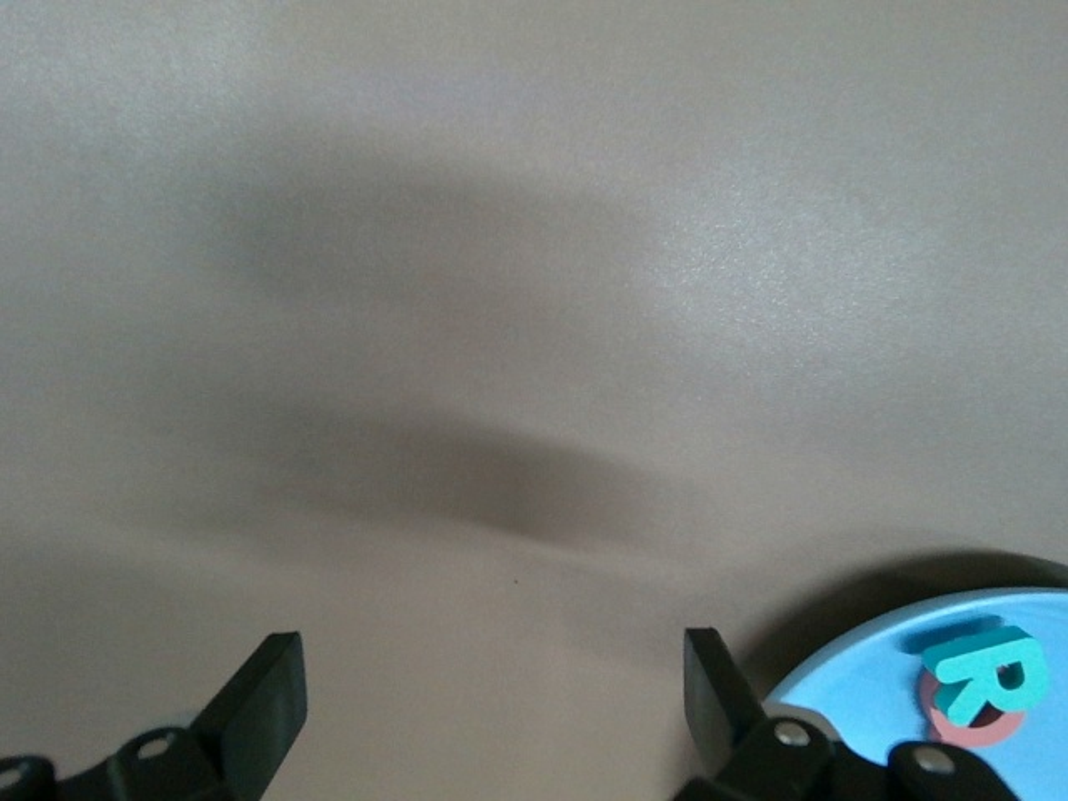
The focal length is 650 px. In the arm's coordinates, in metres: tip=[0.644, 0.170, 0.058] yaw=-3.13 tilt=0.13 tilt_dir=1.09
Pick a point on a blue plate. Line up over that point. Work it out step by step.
Blue plate: at (868, 685)
Going straight down, the gripper lands at: (515, 537)
Gap right in the image ≈ 0.121 m
Gap up in the image ≈ -0.050 m
Image right, in the arm's axes = (cos(yaw), sin(yaw)) = (cos(-3.13), sin(-3.13)) = (-1.000, -0.012)
Image up, in the arm's axes = (-sin(yaw), cos(yaw)) = (0.012, -1.000)
Move = gap right × image right + gap up × image up = 0.121 × (-1.000, -0.012) + (-0.050) × (0.012, -1.000) = (-0.122, 0.049) m
New position = tip + move = (0.644, 0.170) + (-0.122, 0.049) = (0.522, 0.219) m
Distance to move = √((-0.122)² + 0.049²) = 0.131 m
Lined up already (within 0.02 m)? 0.131 ≥ 0.02, so no
